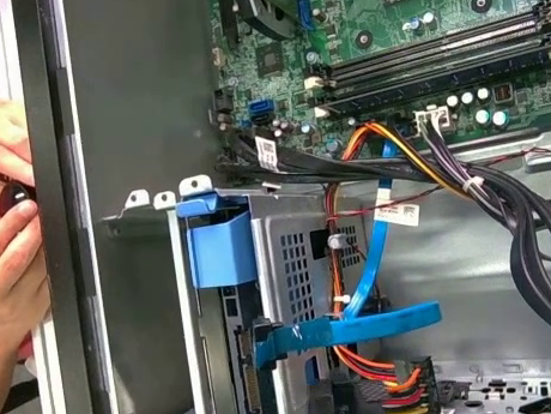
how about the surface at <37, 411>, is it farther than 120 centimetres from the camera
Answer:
Yes.
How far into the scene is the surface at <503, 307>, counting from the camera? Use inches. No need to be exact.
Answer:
Depth: 11 inches.
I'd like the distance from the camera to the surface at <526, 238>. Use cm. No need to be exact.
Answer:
The surface at <526, 238> sits about 19 centimetres away.
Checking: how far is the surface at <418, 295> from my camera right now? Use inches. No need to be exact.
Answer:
13 inches or so.
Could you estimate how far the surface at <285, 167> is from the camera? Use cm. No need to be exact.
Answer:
The surface at <285, 167> sits about 27 centimetres away.
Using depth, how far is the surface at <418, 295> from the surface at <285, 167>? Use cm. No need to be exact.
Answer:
Somewhere around 13 centimetres.
